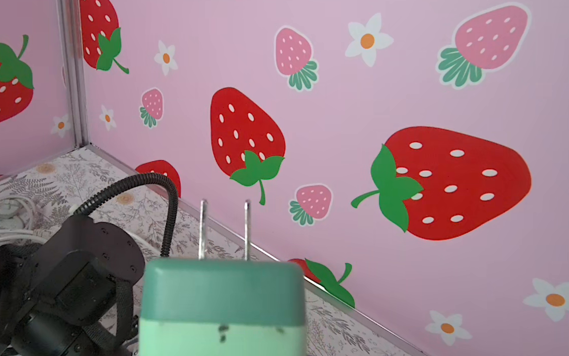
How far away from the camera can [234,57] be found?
608mm

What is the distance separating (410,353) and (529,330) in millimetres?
167

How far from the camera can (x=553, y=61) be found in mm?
447

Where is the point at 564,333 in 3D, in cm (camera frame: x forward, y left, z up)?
(54.2, -37.4, -20.0)

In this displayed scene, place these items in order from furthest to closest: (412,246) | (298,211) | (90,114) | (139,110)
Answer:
(90,114) > (139,110) > (298,211) > (412,246)

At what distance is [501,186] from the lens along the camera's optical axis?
0.511m

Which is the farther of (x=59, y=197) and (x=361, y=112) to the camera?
(x=59, y=197)

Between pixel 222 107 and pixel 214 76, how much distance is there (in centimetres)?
5.7

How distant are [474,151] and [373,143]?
12.7cm

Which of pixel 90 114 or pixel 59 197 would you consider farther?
pixel 90 114

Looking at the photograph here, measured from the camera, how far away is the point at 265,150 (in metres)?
0.649

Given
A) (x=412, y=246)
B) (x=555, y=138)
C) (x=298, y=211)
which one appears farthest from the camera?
(x=298, y=211)

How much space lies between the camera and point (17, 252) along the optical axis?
0.712ft

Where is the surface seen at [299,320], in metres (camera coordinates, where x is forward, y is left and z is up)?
(0.080, -0.003, -0.031)

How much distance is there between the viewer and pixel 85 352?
0.751 ft

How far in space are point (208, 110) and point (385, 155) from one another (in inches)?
13.33

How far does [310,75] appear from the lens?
563 mm

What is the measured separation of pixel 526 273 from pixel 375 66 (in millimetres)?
337

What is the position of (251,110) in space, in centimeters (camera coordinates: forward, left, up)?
(63.3, 6.6, 11.6)

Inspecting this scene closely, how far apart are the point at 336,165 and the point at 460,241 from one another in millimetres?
206

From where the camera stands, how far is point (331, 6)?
51.6 centimetres

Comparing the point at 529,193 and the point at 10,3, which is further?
the point at 10,3

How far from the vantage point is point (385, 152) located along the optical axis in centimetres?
55.8
